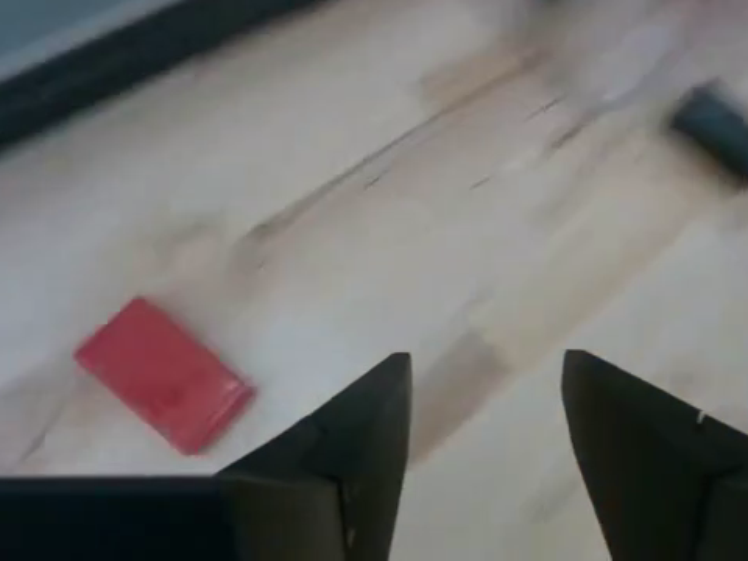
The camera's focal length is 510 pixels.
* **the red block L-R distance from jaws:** left 5 in
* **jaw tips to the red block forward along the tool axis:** 3 in
